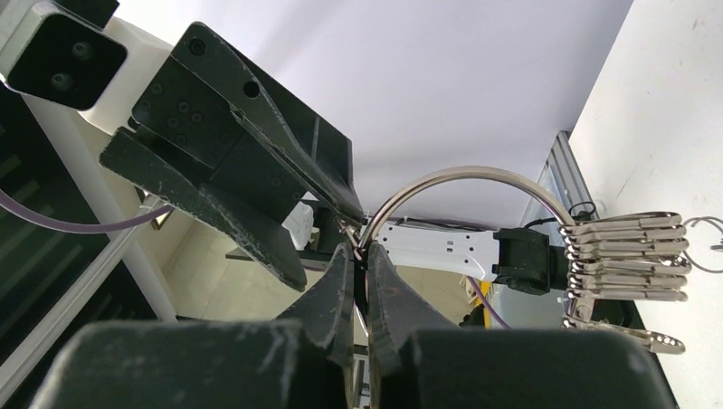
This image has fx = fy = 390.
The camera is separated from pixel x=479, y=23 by 24.4 inches.
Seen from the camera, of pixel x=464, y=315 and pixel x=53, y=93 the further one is pixel x=464, y=315.
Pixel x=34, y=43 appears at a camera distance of 6.8 inches.
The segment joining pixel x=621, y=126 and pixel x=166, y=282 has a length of 137.5 inches.
